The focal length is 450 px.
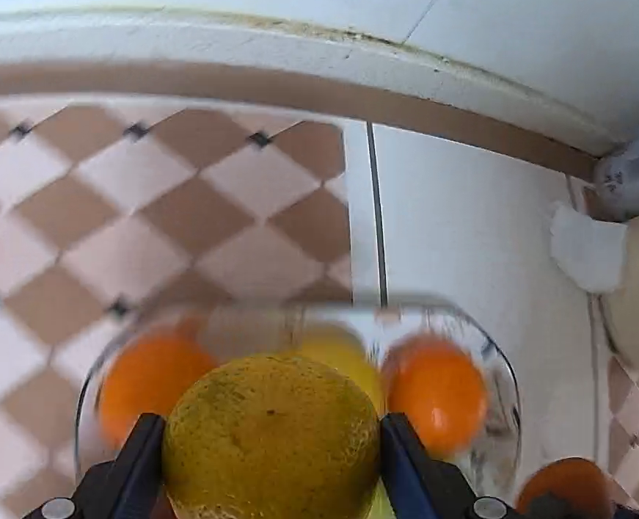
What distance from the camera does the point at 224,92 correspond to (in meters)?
0.30

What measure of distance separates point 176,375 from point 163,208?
0.394 feet

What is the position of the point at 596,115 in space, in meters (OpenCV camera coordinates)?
(0.286, -0.152, 0.382)

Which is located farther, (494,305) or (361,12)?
(494,305)

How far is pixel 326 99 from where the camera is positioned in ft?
1.08

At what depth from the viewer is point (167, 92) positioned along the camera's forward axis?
291 mm

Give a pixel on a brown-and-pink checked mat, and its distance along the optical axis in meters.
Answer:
(150, 245), 0.260 meters

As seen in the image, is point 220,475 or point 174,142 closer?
point 220,475

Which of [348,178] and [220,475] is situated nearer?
[220,475]

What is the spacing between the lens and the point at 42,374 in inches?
8.58

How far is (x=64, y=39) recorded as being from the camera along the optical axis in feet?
0.82

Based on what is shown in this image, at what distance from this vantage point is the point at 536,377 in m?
0.33

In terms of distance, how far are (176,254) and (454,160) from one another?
23.3cm

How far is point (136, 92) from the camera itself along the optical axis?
28.4 centimetres

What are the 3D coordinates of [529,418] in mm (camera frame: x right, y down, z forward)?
(171, 122, 317)

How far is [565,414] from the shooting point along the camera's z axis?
13.05 inches

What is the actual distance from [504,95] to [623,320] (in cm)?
23.0

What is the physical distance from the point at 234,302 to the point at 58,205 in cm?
12.9
